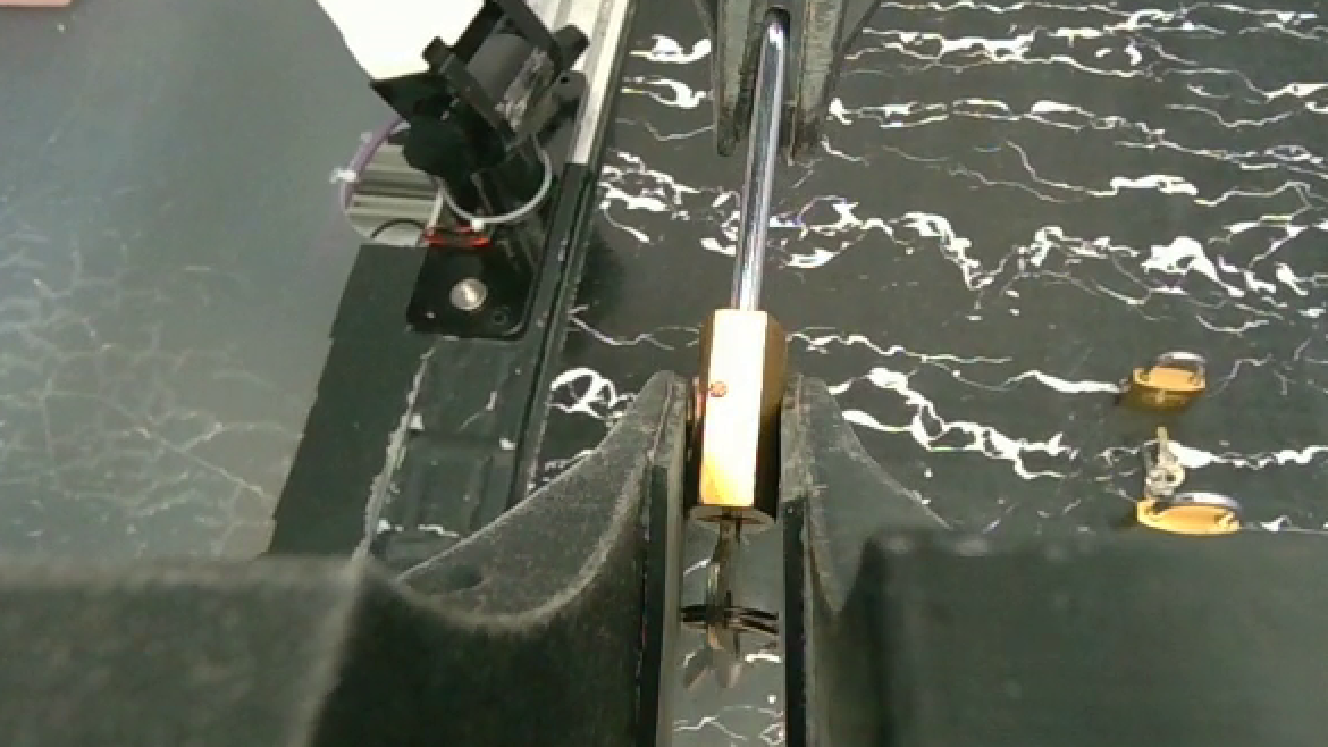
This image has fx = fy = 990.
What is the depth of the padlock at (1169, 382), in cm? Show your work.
Actual size ≈ 4.0 cm
Endpoints: (1129, 382), (1206, 382)
Size in pixels = 1206 − 1129 = 77 px
Distance from the camera = focal length × actual size / size in pixels = 990 × 4.0 / 77 = 51.4 cm
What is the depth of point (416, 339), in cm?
55.9
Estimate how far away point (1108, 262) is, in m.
0.582
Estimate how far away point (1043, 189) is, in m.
0.610
